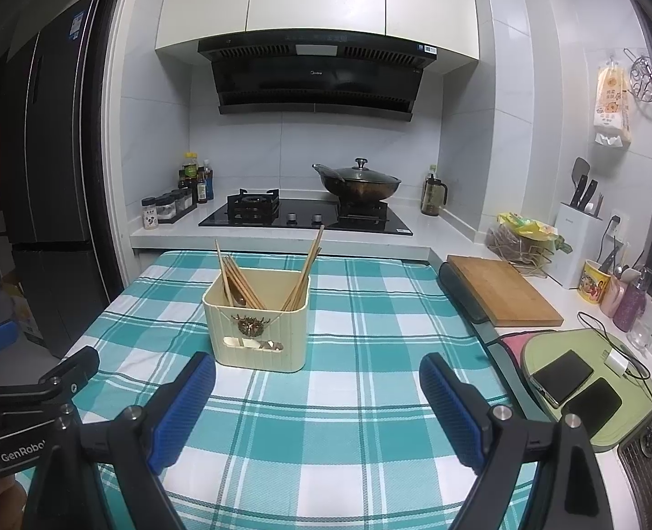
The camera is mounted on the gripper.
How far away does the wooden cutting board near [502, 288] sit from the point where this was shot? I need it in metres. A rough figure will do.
0.57 metres
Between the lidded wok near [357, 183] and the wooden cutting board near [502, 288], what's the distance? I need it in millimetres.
591 millimetres
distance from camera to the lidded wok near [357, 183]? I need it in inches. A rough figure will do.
37 inches
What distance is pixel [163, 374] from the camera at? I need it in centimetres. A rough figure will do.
39 centimetres
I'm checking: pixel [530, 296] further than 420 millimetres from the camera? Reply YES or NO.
YES
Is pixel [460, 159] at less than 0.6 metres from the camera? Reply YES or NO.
NO
